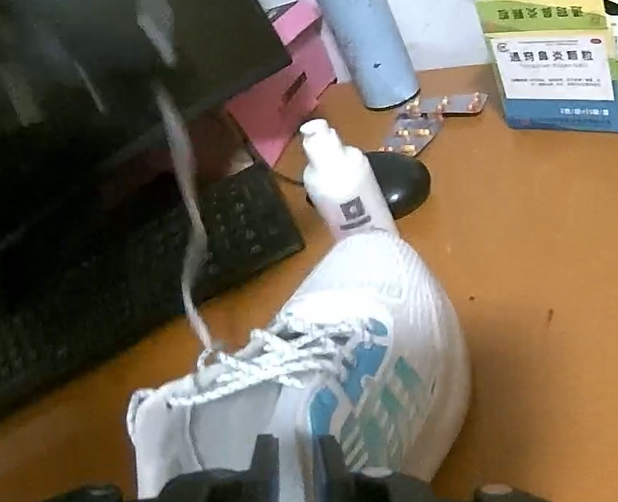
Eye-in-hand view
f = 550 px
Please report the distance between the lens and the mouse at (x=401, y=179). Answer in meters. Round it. Roughly 0.41 m.
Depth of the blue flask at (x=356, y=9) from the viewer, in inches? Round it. 19 in.
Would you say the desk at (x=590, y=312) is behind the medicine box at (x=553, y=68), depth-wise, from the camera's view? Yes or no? no
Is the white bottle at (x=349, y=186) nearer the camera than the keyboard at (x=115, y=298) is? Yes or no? yes
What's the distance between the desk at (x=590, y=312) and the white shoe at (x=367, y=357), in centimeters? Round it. Estimated: 14 cm.
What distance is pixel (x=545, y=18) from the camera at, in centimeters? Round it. 35 cm, roughly.
